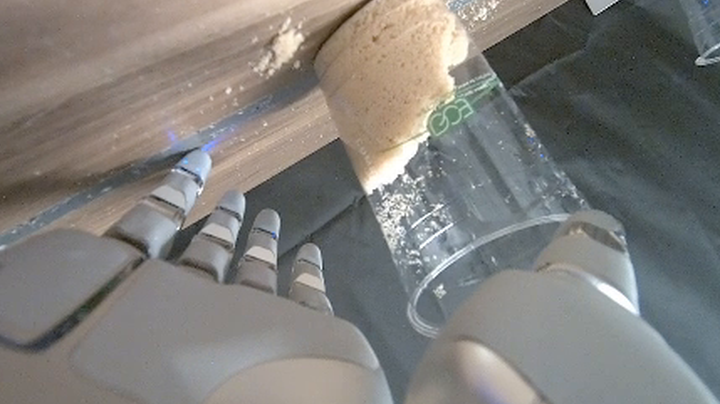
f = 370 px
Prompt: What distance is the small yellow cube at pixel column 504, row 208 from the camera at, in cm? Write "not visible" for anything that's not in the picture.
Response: not visible

Prompt: How far is the spot at column 0, row 203 from the spot at column 148, row 104, in cm?
Response: 5.8 cm.

Prompt: How far is the sugar-filled cup at pixel column 430, row 138 from where the picture was taken, in cm? Write "not visible" for anything that's not in the picture.
Response: 15.5 cm.

Prompt: in the picture how much farther away the spot at column 702, row 238 is than the spot at column 131, row 12
In cm, please.
Response: 69.3 cm.

